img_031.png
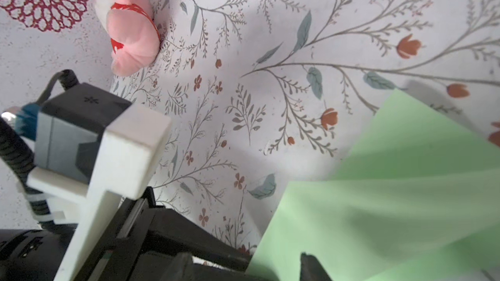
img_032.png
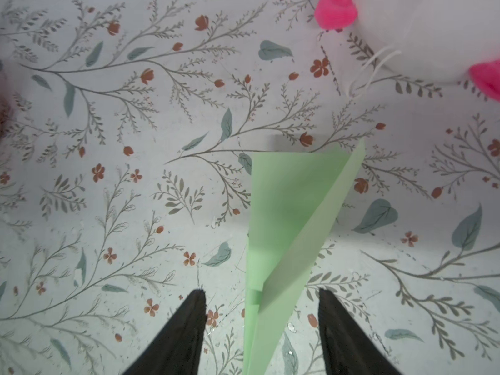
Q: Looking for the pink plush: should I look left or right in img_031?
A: left
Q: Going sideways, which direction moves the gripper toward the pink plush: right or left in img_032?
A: right
